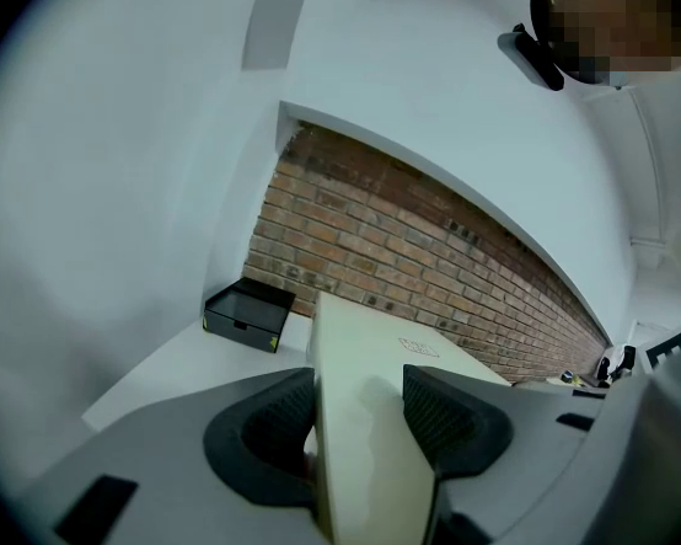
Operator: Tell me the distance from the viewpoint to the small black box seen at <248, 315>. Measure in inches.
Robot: About 21.8 in.
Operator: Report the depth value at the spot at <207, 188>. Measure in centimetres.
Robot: About 51.6 cm.
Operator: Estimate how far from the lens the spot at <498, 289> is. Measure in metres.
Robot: About 0.899 m.
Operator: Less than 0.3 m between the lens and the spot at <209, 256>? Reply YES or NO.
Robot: NO.
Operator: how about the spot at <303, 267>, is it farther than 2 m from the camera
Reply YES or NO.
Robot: NO.
